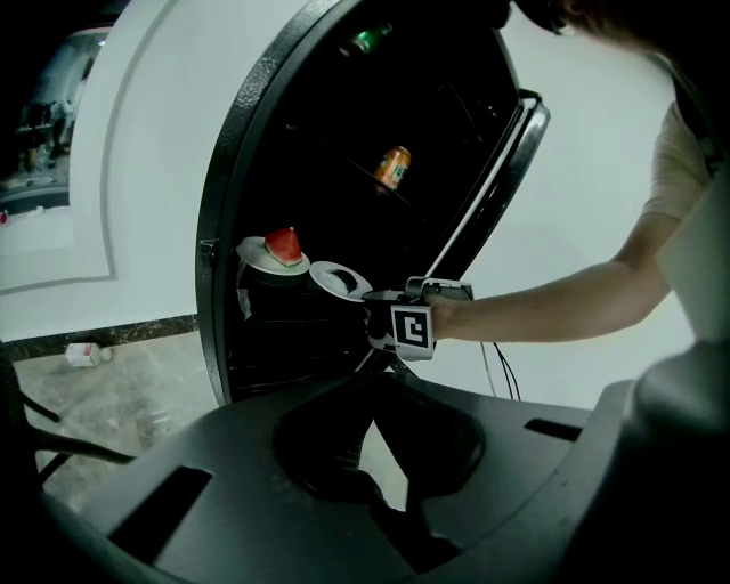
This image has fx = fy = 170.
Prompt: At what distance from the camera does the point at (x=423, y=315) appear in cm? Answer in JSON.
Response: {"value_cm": 17.6}

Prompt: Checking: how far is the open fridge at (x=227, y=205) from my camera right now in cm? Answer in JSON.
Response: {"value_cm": 11.2}

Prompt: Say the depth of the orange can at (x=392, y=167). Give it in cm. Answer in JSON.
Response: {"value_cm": 31.4}

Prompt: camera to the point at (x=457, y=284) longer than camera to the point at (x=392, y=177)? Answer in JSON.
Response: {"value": false}

